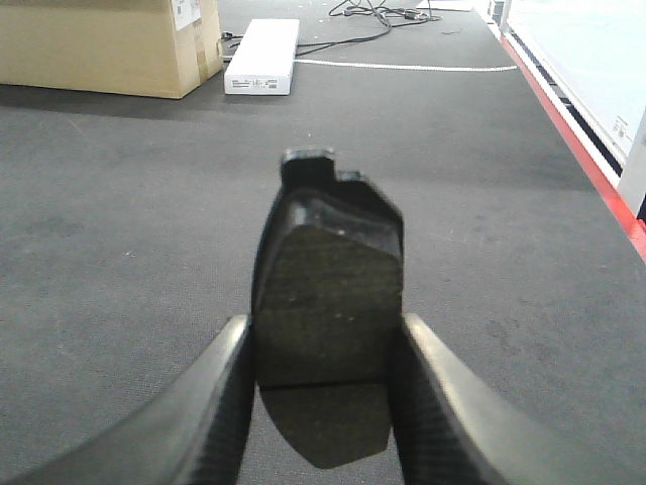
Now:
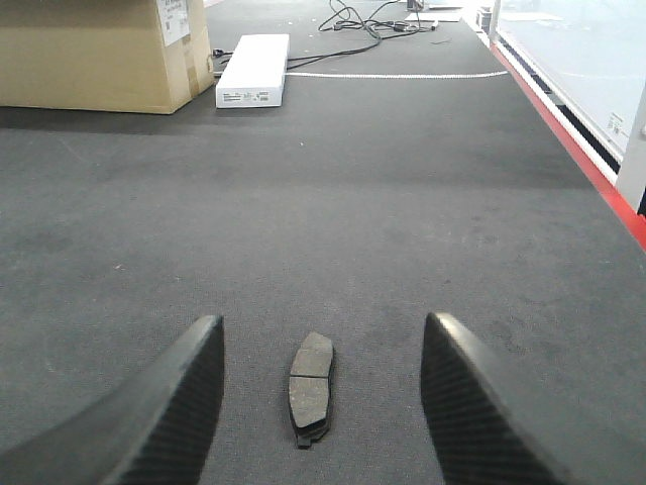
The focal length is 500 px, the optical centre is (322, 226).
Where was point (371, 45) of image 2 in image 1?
[381, 34]
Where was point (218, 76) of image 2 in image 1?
[227, 60]
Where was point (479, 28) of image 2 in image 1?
[491, 19]
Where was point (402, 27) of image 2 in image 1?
[413, 15]
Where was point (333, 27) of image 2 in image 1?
[343, 13]
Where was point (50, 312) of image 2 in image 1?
[63, 296]
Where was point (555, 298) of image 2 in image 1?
[551, 300]
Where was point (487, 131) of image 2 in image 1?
[493, 128]
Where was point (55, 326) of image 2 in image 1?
[67, 311]
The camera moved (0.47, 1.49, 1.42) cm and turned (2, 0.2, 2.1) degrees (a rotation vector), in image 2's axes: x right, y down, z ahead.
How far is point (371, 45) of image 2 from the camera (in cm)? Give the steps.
Same point in image 1: (381, 34)
Lens distortion: small
Corrected for the turn = (381, 34) rotated by (-2, -0.2, -2.1) degrees = (372, 52)
Parallax in y = 52 - 45 = 7 px, too small to triangulate
Estimated depth ~ 161.5 cm
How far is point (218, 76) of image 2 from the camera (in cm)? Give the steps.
Same point in image 1: (227, 60)
Lens distortion: small
Corrected for the turn = (227, 60) rotated by (-2, -0.2, -2.1) degrees = (221, 83)
Parallax in y = 83 - 76 = 7 px, too small to triangulate
Estimated depth ~ 128.6 cm
